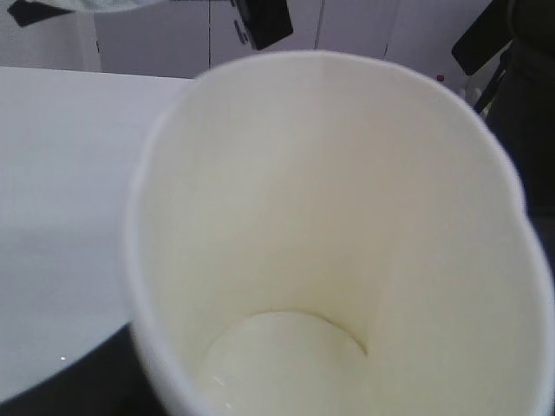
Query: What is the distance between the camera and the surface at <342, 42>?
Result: 1.74 meters
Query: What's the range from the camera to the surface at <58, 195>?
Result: 0.30 meters
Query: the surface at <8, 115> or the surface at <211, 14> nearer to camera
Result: The surface at <8, 115>
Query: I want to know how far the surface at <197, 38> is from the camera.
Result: 1.52 meters
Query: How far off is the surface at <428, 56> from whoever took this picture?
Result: 1.93 meters
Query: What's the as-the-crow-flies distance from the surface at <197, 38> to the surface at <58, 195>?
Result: 1.34 meters
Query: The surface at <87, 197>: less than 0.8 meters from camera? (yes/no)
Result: Yes
